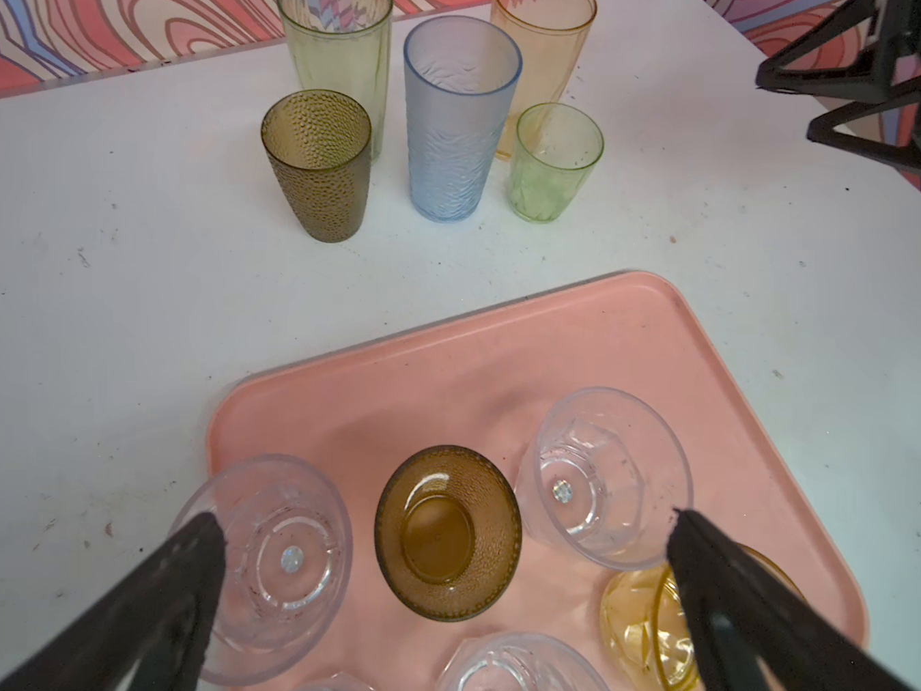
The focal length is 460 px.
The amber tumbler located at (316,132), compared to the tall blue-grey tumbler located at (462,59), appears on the left side in the image.
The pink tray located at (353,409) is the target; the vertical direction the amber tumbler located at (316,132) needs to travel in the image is down.
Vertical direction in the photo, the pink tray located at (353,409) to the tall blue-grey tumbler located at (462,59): up.
